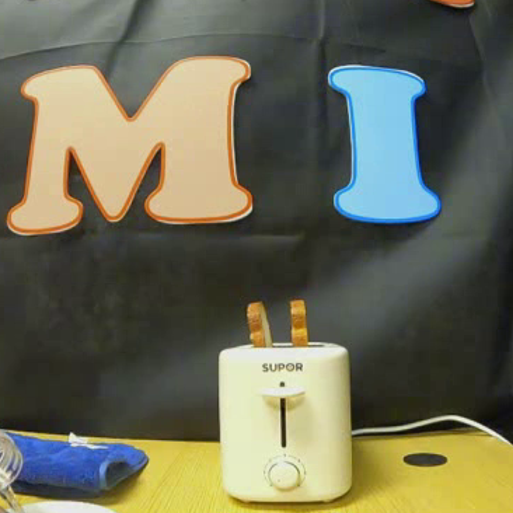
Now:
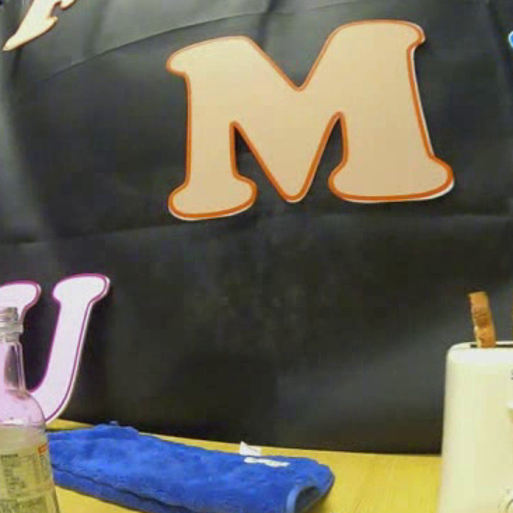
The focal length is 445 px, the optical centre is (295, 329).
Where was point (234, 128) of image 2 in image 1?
[70, 152]
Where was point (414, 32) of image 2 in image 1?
[242, 69]
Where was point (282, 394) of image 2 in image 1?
[104, 389]
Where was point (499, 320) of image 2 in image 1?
[275, 326]
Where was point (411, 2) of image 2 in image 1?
[250, 37]
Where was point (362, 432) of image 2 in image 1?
[173, 422]
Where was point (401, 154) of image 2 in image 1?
[209, 182]
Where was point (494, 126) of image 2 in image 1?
[297, 157]
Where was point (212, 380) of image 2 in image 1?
[41, 379]
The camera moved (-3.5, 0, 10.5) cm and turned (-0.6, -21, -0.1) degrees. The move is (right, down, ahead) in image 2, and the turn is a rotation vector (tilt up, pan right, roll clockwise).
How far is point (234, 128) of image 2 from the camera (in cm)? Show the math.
In image 1: (70, 152)
Lens distortion: too large to triangulate
Depth by eye ≈ 61.8 cm
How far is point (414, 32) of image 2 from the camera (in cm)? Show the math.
In image 1: (242, 69)
Lens distortion: too large to triangulate
Depth by eye ≈ 53.3 cm
